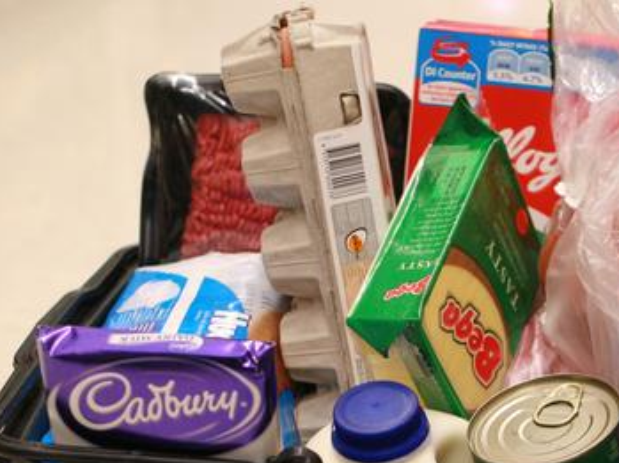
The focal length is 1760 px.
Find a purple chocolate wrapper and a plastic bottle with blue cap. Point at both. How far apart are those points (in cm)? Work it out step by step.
Purple chocolate wrapper: pixel (158, 389), depth ≈ 78.5 cm
Plastic bottle with blue cap: pixel (392, 437), depth ≈ 81.3 cm
Offset across the image ≈ 10.5 cm
Depth offset = 81.3 - 78.5 = 2.8 cm
Straight-line distance = √(offset across the image² + depth offset²) = √(10.5² + 2.8²) = 10.9 cm
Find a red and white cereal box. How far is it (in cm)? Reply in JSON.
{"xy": [529, 100], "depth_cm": 103.0}
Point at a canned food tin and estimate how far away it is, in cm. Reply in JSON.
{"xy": [552, 431], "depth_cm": 82.5}
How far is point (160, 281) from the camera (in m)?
0.984
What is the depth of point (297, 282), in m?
0.975
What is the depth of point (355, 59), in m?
0.911
